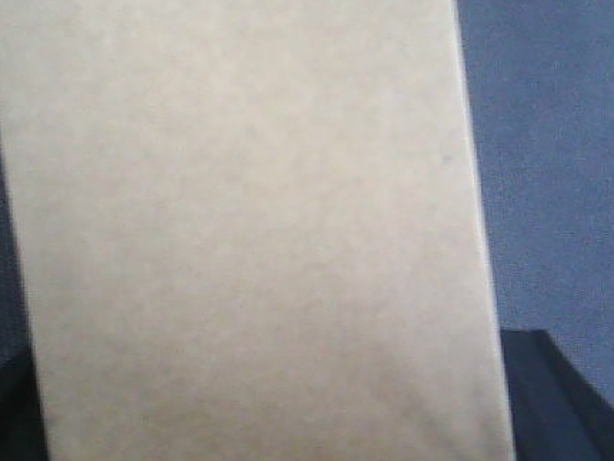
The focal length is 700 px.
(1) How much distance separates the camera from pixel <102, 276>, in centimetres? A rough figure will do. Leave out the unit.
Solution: 8
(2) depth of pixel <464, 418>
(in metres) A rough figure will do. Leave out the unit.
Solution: 0.08
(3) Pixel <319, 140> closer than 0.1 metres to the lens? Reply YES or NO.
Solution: YES.
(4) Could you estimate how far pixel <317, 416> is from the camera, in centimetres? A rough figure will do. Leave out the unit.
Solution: 8
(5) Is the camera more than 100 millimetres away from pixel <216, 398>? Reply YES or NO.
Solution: NO.
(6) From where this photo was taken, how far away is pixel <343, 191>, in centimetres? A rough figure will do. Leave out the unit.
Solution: 8
